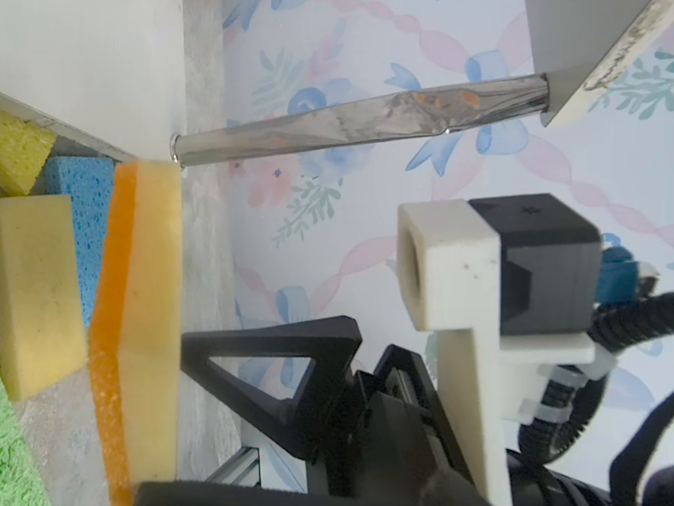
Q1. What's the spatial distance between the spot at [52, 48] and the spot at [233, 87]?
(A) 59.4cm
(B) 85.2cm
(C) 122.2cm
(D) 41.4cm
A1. A

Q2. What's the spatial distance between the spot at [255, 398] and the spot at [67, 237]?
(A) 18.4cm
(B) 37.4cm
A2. A

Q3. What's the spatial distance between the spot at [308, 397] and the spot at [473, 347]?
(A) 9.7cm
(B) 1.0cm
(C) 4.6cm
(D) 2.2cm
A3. A

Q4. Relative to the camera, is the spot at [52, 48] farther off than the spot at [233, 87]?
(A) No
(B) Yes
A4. A

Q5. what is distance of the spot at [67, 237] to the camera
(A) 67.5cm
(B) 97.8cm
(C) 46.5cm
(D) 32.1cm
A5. D

